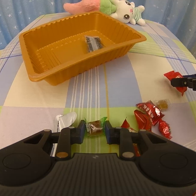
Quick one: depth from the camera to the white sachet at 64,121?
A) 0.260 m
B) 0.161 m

B) 0.161 m

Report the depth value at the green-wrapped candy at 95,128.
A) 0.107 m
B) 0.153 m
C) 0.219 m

B) 0.153 m

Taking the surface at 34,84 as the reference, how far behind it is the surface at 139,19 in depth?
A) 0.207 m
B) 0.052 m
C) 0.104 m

A) 0.207 m

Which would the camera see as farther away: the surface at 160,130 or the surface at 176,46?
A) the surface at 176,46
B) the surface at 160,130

A) the surface at 176,46

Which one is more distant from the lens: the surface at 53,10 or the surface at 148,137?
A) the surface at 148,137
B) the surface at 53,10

B) the surface at 53,10

